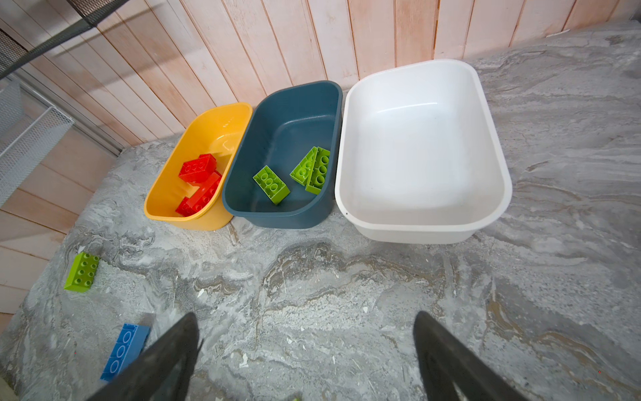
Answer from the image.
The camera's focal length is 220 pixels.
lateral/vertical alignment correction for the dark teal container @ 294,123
left 3.0 cm and up 1.1 cm

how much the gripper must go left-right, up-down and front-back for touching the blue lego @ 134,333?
left 25.1 cm, down 22.0 cm and forward 14.3 cm

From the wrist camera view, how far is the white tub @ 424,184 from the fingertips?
27.0 cm

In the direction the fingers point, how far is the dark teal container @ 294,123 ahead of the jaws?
40.9 cm

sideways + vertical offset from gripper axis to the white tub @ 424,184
right 15.6 cm and down 3.3 cm

